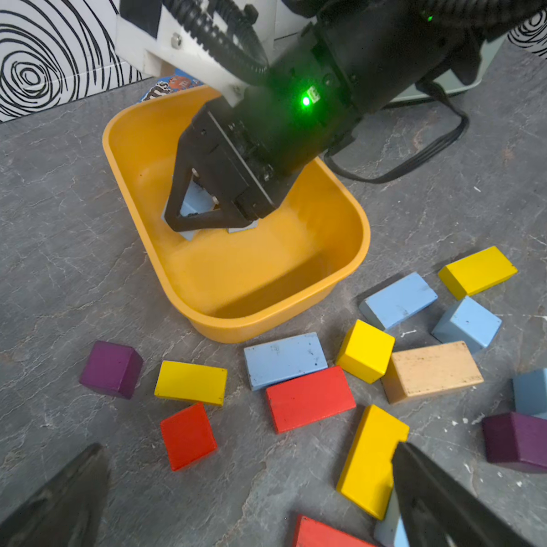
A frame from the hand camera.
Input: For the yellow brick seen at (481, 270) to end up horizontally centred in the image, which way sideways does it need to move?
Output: left
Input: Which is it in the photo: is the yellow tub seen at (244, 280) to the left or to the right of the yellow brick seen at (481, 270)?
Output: left
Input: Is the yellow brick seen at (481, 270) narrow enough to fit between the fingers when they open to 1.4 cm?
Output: no
